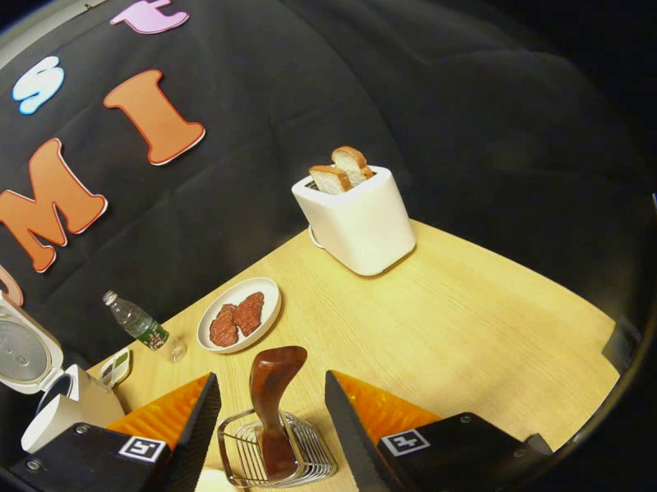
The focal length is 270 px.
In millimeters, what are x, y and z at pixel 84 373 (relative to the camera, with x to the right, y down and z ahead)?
(-491, 307, 305)

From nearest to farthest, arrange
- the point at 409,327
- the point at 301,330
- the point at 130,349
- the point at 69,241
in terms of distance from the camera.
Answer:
the point at 409,327 → the point at 301,330 → the point at 69,241 → the point at 130,349

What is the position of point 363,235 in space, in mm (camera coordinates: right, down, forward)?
(48, -17, 364)

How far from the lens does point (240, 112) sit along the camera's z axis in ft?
1.822

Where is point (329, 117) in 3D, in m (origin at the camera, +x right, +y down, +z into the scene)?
(0.022, -0.401, 0.648)

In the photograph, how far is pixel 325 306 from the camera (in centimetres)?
40.6

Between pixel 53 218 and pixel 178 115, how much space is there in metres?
0.462

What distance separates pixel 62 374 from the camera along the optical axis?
276mm

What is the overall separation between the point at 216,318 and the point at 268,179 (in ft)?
1.341

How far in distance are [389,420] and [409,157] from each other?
2.491 ft

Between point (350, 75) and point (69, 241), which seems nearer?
point (69, 241)

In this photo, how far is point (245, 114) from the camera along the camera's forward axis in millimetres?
563

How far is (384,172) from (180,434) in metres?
0.377

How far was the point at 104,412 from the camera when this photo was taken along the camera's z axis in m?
0.242

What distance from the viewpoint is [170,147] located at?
512 mm

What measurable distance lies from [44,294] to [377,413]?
0.941 m

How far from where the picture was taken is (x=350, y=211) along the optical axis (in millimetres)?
343

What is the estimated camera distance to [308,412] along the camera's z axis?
24.8cm

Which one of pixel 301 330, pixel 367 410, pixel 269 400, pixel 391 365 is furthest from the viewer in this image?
pixel 301 330

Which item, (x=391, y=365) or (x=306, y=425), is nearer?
(x=306, y=425)

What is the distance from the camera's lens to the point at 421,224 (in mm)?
465

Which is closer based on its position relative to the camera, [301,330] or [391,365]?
[391,365]

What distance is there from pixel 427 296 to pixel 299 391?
214mm
